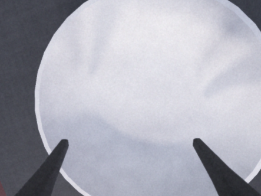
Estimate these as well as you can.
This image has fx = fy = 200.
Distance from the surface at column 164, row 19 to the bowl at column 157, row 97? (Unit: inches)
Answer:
Around 2.1 in, point to point.
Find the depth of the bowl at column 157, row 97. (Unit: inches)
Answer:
5.9 in.
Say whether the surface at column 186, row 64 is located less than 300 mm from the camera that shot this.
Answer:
yes
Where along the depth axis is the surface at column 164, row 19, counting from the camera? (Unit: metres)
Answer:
0.128 m or so.
